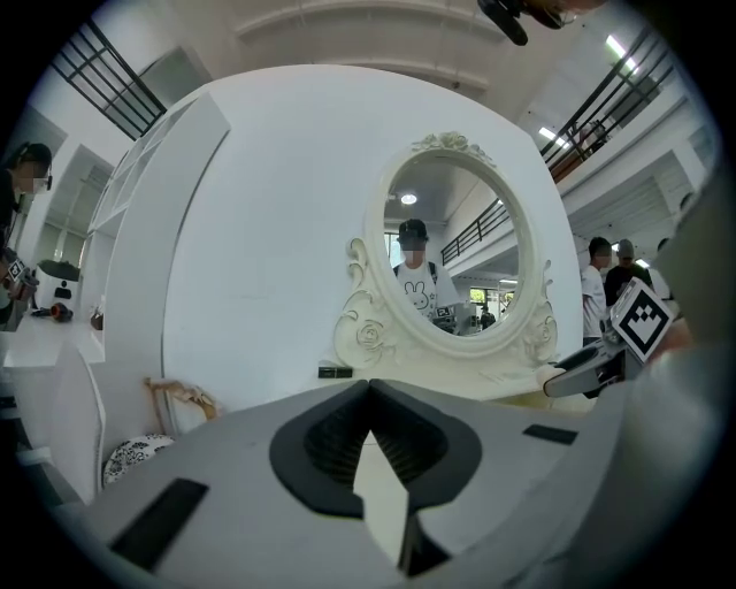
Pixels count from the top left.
Which of the two, the black tube seen at x=337, y=372 or point x=497, y=237, is further from the camera?
point x=497, y=237
Between point x=475, y=169 and point x=369, y=344, which is further from where the shot was taken?
point x=475, y=169
For point x=354, y=329 and point x=312, y=135, whose distance to the camera is larger?
point x=312, y=135
